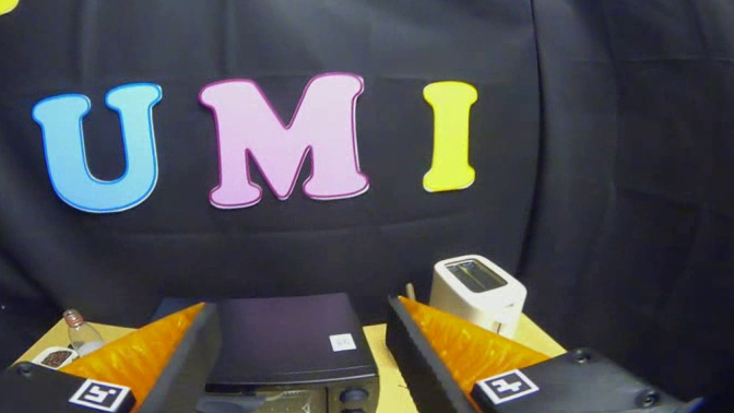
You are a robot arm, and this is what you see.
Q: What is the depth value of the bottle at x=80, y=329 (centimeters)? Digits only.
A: 42.1
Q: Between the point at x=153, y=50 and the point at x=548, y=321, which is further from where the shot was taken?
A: point at x=548, y=321
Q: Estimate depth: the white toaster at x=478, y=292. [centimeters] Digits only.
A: 62.3
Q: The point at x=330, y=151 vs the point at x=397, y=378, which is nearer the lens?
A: point at x=397, y=378
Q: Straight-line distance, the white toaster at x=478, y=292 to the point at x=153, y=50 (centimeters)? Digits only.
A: 88.4
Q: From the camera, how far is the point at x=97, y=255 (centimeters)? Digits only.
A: 67.7
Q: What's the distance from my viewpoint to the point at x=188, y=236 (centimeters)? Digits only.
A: 73.8
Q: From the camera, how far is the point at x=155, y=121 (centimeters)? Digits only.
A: 64.2
